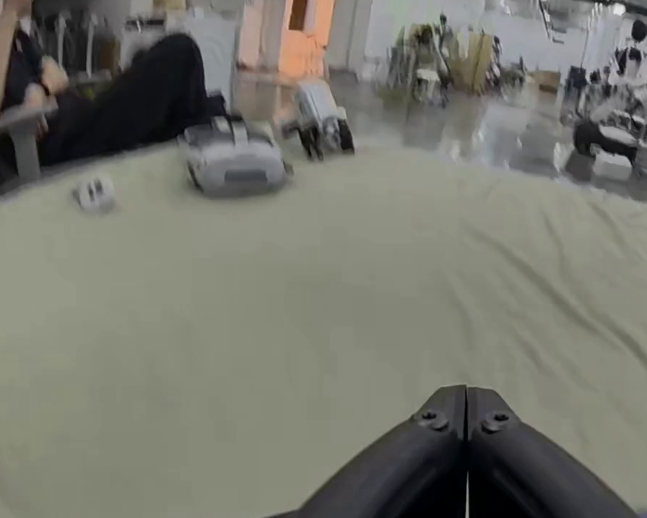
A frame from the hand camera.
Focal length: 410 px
Question: From the camera, how far is the point at [333, 53]?
A. 6603 millimetres
B. 9921 millimetres
Answer: A. 6603 millimetres

Question: Determine the additional camera distance of the point at [460, 110] over the point at [219, 217].
A. 4269 millimetres
B. 1980 millimetres
Answer: A. 4269 millimetres

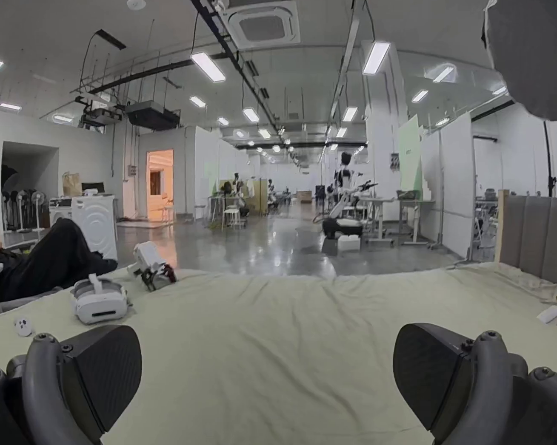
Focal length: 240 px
Question: From the camera, how far is the point at [343, 233]?
A. 6229 millimetres
B. 9889 millimetres
C. 3924 millimetres
Answer: C. 3924 millimetres

Question: Determine the additional camera distance of the point at [378, 123] over the point at [291, 257].
A. 2230 millimetres
B. 4298 millimetres
Answer: A. 2230 millimetres

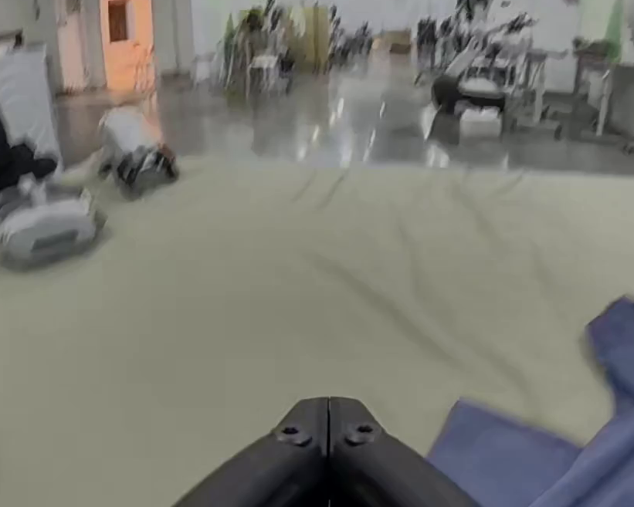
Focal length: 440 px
Question: From the camera, how far is the point at [405, 382]?
A. 280 millimetres
B. 394 millimetres
Answer: B. 394 millimetres

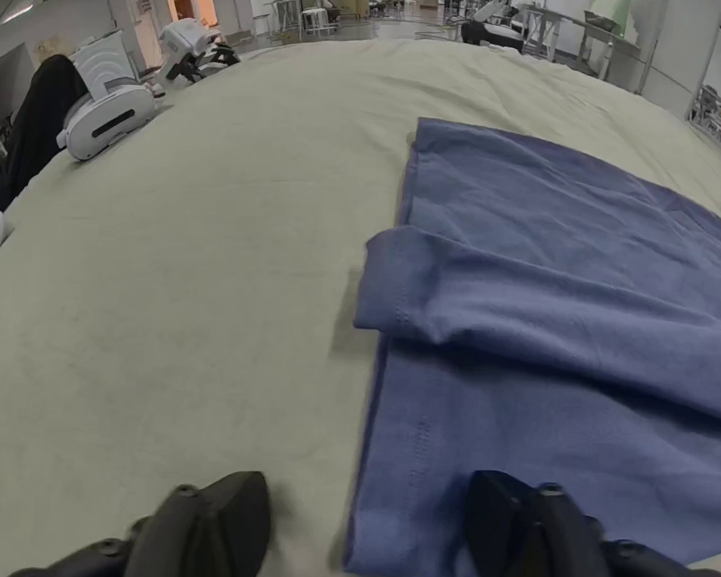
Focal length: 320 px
Question: From the camera, how far is the point at [360, 234]?
A. 650 millimetres
B. 62 millimetres
C. 296 millimetres
D. 135 millimetres
Answer: D. 135 millimetres

